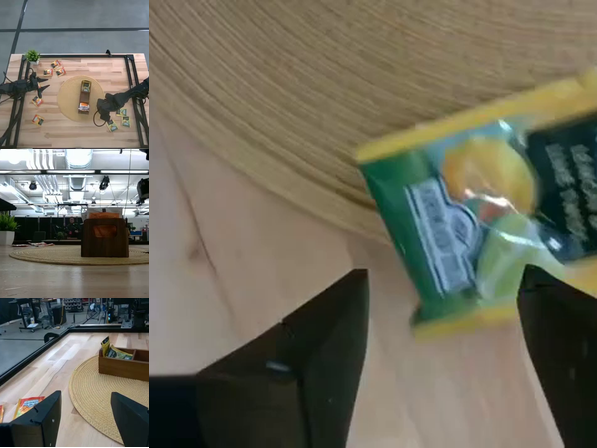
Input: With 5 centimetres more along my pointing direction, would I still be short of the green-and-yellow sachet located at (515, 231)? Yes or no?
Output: No
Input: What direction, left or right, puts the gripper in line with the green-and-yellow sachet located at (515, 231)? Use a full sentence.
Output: Horizontally, the green-and-yellow sachet located at (515, 231) is offset from the gripper to the right.
